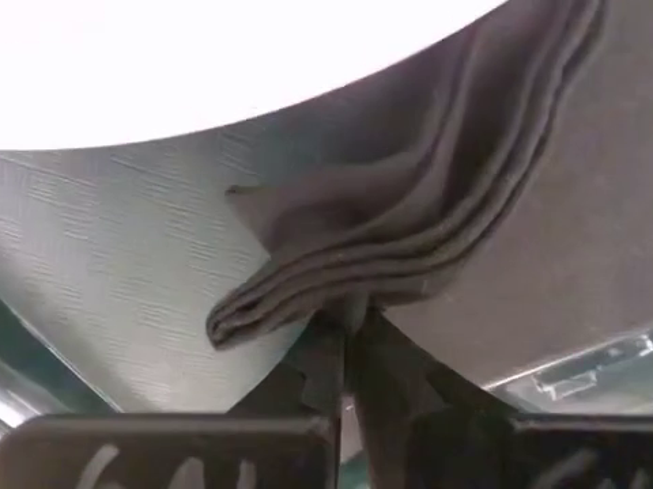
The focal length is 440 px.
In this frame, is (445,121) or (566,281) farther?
(566,281)

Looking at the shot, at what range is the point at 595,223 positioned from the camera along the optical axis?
5.19 inches

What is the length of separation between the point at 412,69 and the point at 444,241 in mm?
46

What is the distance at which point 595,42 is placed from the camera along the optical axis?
4.18 inches

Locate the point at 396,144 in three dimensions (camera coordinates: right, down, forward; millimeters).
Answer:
(17, -25, 113)

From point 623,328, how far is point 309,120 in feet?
0.433

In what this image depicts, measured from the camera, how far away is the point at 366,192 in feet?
0.379

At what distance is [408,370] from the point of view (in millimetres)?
72

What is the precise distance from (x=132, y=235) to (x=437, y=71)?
88 mm

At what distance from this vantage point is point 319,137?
109mm

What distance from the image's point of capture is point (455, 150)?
0.377 feet

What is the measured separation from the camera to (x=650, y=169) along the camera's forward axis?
0.125m

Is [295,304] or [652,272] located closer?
[295,304]

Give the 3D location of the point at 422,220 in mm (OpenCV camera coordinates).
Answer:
(26, -6, 121)

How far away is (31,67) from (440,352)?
134mm

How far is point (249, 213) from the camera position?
0.115 metres

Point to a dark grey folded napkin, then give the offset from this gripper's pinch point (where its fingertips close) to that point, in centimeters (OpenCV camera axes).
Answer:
[437, 232], offset (2.5, -2.2, 1.2)
